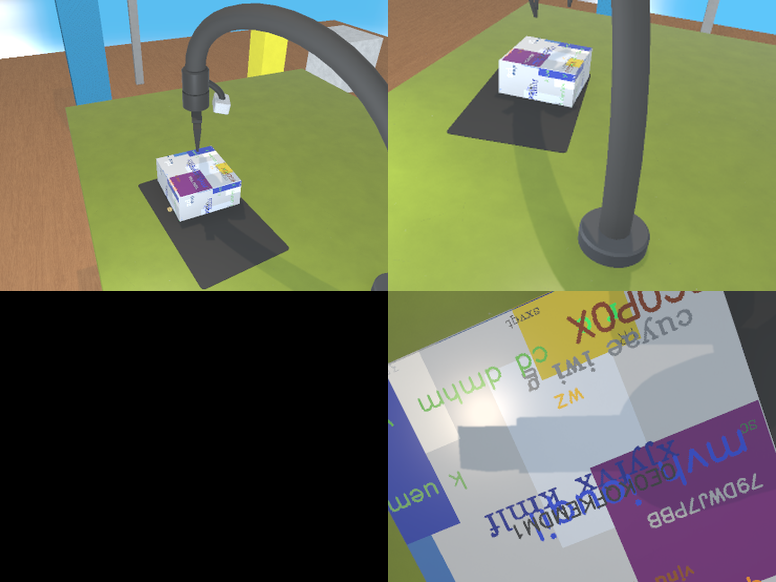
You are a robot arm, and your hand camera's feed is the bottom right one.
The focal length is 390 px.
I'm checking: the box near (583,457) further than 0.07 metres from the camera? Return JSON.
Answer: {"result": true}
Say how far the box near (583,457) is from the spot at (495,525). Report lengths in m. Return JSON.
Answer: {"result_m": 0.049}
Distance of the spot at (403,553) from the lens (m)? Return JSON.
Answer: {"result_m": 0.245}
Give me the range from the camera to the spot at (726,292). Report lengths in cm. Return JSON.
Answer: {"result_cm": 21.9}
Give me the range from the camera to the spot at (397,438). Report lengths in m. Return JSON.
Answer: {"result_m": 0.158}
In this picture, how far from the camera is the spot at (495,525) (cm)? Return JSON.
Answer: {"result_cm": 16.6}
